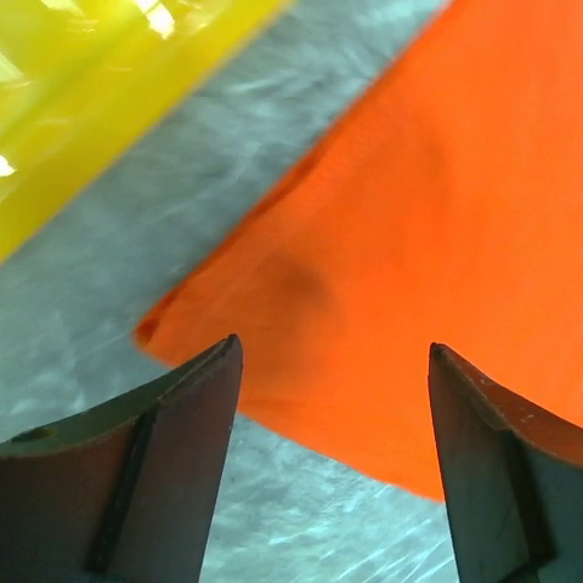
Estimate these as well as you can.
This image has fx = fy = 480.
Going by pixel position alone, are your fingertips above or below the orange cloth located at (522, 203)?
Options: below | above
below

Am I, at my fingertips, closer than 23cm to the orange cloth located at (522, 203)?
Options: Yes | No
Yes

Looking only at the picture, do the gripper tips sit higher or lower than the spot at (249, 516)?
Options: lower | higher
higher

